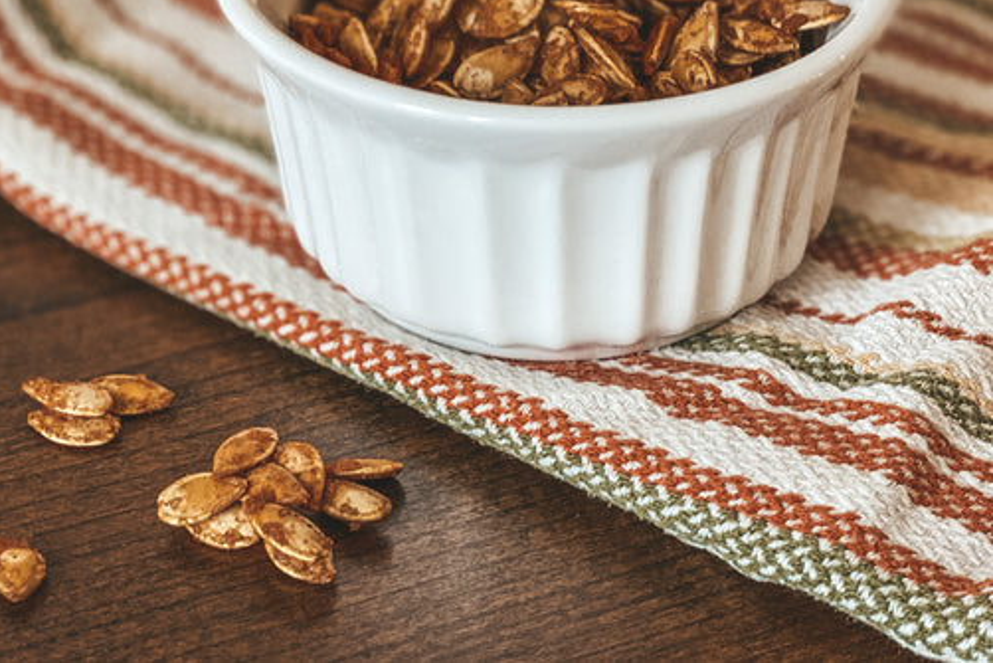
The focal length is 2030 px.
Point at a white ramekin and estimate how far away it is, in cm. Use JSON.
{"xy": [558, 171], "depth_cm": 30.4}
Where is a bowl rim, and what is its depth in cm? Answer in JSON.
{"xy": [539, 115], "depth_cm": 29.6}
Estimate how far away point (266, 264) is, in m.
0.360
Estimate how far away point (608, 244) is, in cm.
31.5
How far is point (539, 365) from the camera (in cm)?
33.4
